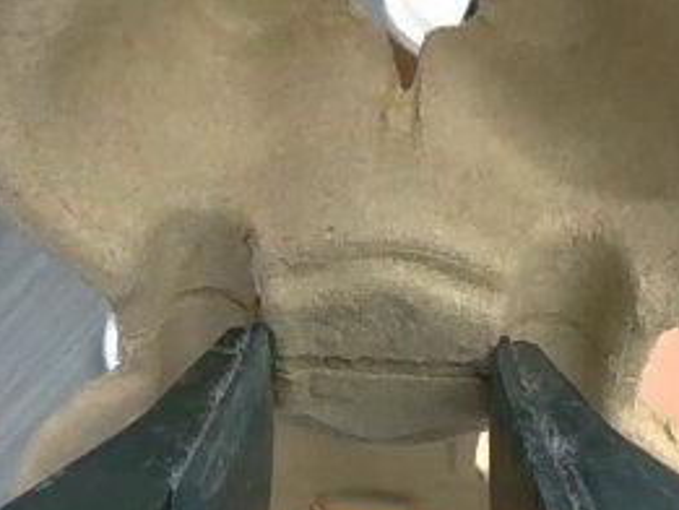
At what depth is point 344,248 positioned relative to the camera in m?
0.135

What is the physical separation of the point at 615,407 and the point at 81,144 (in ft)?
0.236

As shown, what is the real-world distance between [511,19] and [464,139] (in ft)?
0.054

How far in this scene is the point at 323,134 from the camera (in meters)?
0.142

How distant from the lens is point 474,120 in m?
0.141

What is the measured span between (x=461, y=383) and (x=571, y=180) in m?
0.028

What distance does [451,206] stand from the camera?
0.138 metres

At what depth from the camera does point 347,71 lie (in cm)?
14.3

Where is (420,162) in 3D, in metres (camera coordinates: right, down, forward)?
(0.010, -0.012, 0.140)

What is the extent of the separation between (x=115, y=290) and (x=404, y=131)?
4.1cm

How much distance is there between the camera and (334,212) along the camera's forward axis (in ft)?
0.451

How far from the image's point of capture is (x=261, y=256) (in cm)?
13.8

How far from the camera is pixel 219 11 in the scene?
0.143 m

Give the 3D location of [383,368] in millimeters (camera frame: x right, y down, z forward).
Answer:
(6, 14, 141)

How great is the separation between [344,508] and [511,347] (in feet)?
0.134

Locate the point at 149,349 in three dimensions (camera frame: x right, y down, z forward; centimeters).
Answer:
(-2.4, 1.2, 14.5)

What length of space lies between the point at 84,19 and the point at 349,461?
69 millimetres

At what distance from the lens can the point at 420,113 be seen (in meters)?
0.141
